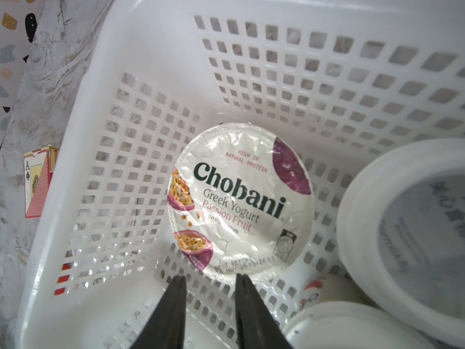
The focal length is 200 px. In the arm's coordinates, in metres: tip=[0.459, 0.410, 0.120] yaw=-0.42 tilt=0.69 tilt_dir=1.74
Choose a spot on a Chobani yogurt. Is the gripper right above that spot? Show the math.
Chobani yogurt: at (241, 201)
Spot straight below the gripper: (228, 269)
Gap right in the picture ≈ 0.008 m
Gap up in the picture ≈ 0.038 m
Picture right, in the arm's axes = (cos(yaw), sin(yaw)) = (cos(-0.42), sin(-0.42)) = (0.913, -0.408)
Picture up, in the arm's axes = (-sin(yaw), cos(yaw)) = (0.408, 0.913)
Move = gap right × picture right + gap up × picture up = 0.008 × (0.913, -0.408) + 0.038 × (0.408, 0.913) = (0.023, 0.031) m
New position = tip + move = (0.459, 0.410) + (0.023, 0.031) = (0.482, 0.441) m
Distance to move = √(0.023² + 0.031²) = 0.039 m
Lined up (within 0.02 m)? 0.039 ≥ 0.02, so no
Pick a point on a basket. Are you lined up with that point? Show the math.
Basket: at (357, 78)
Spot straight below the gripper: (228, 269)
Gap right in the picture ≈ 0.067 m
Gap up in the picture ≈ 0.092 m
Picture right, in the arm's axes = (cos(yaw), sin(yaw)) = (cos(-0.42), sin(-0.42)) = (0.913, -0.408)
Picture up, in the arm's axes = (-sin(yaw), cos(yaw)) = (0.408, 0.913)
Move = gap right × picture right + gap up × picture up = 0.067 × (0.913, -0.408) + 0.092 × (0.408, 0.913) = (0.099, 0.057) m
New position = tip + move = (0.459, 0.410) + (0.099, 0.057) = (0.558, 0.467) m
Distance to move = √(0.099² + 0.057²) = 0.114 m
Lined up (within 0.02 m)? 0.114 ≥ 0.02, so no
